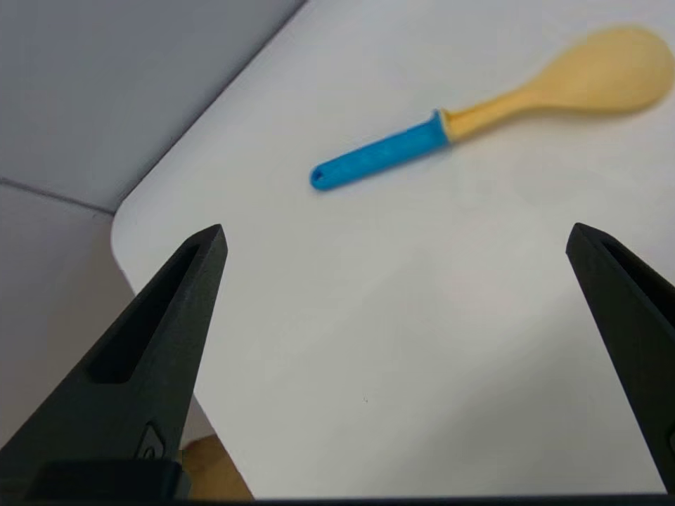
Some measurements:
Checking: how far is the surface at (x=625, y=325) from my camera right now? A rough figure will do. about 9 centimetres
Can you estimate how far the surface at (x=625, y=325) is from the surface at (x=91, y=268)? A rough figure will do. about 35 centimetres
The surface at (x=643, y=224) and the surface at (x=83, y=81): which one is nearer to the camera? the surface at (x=643, y=224)
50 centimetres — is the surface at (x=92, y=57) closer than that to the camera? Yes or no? yes
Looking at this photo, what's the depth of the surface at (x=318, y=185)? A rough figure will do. about 25 centimetres
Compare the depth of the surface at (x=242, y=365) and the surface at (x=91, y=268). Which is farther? the surface at (x=91, y=268)
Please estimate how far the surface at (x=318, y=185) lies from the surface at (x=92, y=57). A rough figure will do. about 13 centimetres
